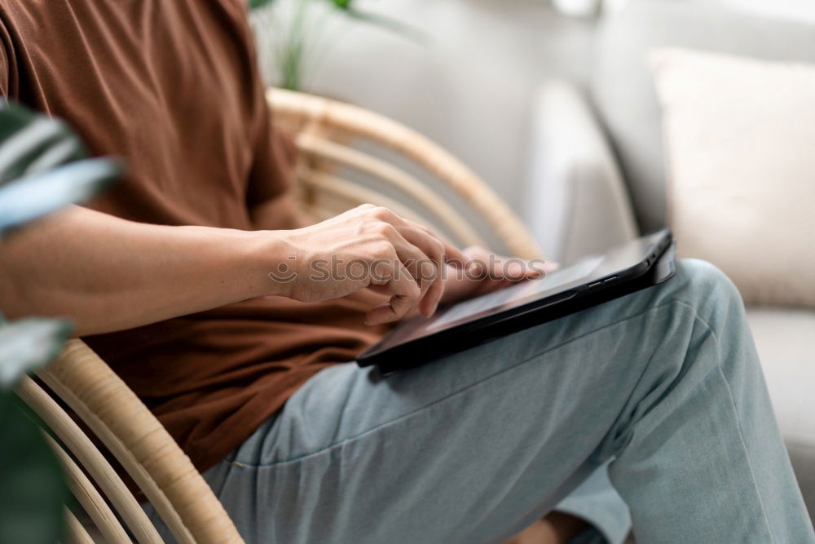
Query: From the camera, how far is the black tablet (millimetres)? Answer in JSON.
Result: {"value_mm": 751}
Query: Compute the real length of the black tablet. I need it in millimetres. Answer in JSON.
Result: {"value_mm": 240}
